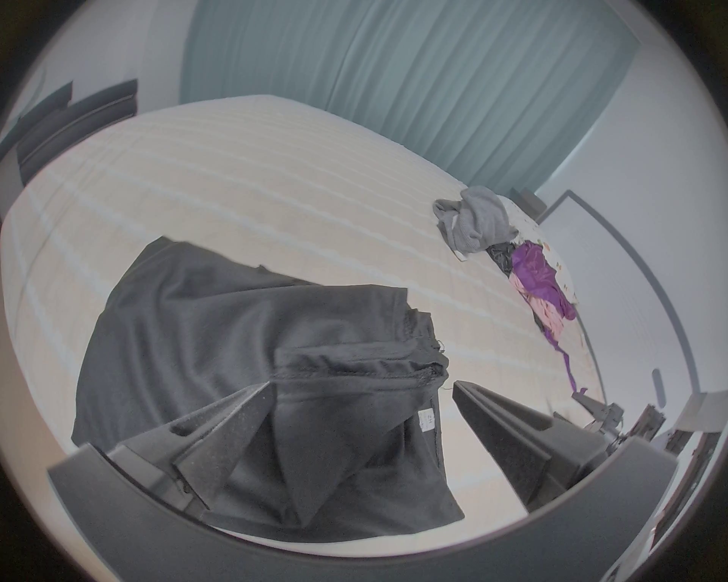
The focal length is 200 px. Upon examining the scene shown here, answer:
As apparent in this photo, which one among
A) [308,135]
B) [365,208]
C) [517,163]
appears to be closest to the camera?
[365,208]

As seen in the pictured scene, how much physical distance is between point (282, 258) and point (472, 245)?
0.337m

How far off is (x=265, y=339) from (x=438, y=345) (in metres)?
0.173

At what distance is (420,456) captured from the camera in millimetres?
131

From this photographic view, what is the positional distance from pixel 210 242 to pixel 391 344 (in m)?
0.214

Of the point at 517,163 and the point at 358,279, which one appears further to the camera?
the point at 517,163

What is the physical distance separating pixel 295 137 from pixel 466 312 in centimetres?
57.9

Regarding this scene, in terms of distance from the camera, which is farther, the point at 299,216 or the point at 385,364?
the point at 299,216

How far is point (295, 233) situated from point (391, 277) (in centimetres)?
13.4

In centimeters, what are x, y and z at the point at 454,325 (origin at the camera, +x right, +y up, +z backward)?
(12.6, -4.7, -25.4)

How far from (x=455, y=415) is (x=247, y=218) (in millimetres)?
332

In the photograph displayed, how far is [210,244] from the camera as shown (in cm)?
17.3

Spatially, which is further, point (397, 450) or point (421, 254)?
point (421, 254)

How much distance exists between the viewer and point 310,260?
0.217 m

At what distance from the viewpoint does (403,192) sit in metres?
0.454

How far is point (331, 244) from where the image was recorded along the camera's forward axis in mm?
245

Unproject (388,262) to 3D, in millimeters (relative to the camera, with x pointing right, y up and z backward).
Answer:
(35, 39, -270)

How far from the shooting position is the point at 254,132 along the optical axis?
367 millimetres

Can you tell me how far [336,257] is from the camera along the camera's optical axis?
234mm

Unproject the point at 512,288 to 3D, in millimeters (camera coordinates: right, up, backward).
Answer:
(383, 7, -429)

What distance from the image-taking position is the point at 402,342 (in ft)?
0.597

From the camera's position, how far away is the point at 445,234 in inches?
15.87

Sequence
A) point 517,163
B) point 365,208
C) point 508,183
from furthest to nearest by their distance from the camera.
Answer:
point 508,183 → point 517,163 → point 365,208
